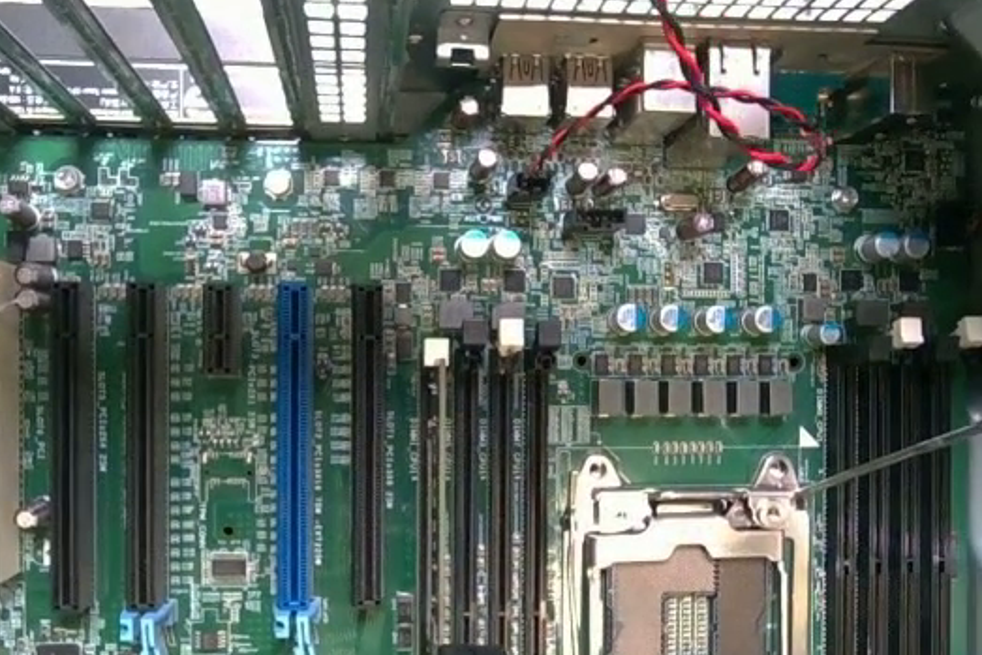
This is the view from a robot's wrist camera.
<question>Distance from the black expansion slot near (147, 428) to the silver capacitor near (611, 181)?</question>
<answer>0.149m</answer>
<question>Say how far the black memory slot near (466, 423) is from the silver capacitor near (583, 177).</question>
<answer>0.077m</answer>
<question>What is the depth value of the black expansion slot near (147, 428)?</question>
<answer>0.208m</answer>
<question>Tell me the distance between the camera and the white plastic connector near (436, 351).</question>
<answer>0.211m</answer>
